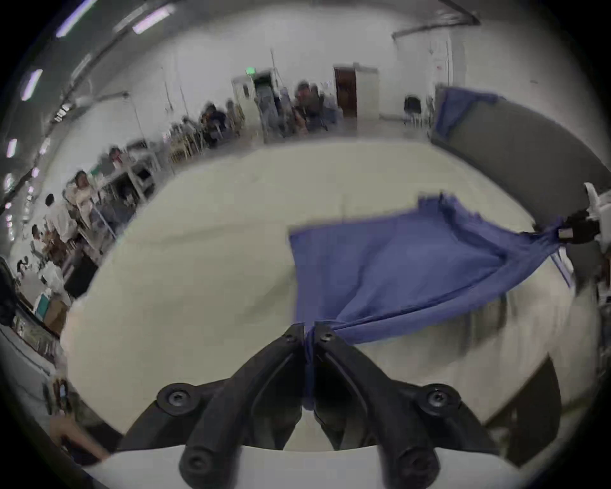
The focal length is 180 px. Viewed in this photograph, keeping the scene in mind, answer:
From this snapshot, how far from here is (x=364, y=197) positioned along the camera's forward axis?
1.763ft

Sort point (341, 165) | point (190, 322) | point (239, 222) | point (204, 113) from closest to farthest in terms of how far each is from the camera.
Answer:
point (190, 322)
point (239, 222)
point (341, 165)
point (204, 113)

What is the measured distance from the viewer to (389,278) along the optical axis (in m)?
0.27

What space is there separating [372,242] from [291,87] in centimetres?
692.6

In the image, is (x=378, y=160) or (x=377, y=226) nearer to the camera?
(x=377, y=226)

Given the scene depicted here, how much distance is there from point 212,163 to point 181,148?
4157 mm

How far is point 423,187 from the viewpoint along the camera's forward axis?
563 millimetres

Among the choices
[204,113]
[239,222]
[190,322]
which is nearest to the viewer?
[190,322]

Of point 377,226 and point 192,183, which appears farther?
point 192,183

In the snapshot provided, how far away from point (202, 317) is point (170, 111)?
8326mm

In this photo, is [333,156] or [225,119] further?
[225,119]

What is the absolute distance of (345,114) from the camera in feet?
18.25

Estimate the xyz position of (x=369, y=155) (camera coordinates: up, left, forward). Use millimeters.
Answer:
(459, -330, 826)

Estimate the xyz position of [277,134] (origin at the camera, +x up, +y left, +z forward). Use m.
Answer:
(2.326, 0.586, 3.351)

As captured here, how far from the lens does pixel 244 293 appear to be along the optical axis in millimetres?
334

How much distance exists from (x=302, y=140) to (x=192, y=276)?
354.2 centimetres

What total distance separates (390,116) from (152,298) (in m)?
8.29

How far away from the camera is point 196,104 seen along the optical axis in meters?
4.54

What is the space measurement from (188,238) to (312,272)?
410 mm

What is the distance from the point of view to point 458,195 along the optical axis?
1.689 ft

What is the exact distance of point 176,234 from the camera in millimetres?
506

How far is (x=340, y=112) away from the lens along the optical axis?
15.581 ft

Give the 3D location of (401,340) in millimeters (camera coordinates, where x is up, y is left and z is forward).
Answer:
(-150, -151, 236)
